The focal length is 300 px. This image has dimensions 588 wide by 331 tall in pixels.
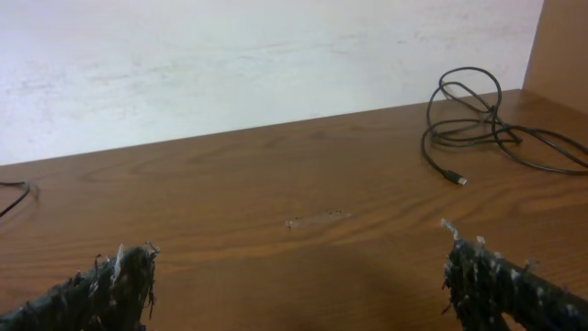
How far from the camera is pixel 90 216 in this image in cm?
42.1

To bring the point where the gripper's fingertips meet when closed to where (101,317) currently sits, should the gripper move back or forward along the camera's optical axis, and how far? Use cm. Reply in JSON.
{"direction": "back", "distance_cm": 2.1}

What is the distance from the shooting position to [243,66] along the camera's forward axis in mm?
559

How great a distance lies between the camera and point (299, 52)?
559 millimetres

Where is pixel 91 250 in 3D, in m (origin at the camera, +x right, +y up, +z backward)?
(-0.244, -0.106, -0.361)

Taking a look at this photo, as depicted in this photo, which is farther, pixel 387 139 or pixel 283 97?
pixel 283 97

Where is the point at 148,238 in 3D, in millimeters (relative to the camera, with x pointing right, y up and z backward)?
(-177, -92, -368)

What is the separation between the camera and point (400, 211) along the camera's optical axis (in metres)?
0.361

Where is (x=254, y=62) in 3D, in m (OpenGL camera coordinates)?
(-0.070, 0.191, -0.558)

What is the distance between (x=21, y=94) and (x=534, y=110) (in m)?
0.944

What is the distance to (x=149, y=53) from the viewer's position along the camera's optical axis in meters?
0.531

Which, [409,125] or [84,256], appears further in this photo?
[409,125]

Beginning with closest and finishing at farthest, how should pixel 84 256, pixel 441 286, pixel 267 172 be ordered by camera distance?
pixel 441 286, pixel 84 256, pixel 267 172

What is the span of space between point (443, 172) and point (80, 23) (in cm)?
62.2

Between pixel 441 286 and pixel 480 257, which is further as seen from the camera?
pixel 441 286

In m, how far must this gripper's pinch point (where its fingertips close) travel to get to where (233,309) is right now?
0.211

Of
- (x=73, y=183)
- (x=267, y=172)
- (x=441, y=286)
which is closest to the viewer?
(x=441, y=286)

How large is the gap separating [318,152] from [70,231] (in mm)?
377

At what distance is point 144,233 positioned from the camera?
37.9 cm

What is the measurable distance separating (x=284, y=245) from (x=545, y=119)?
0.515 m

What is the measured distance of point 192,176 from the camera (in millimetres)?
481

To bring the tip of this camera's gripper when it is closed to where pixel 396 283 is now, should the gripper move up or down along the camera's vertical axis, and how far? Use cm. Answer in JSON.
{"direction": "down", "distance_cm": 7.7}

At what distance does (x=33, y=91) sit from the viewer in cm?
54.1

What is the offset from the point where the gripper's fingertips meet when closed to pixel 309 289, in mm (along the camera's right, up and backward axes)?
(17, -84, -188)

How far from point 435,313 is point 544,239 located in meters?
0.154

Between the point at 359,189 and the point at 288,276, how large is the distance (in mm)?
162

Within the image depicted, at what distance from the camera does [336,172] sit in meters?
0.448
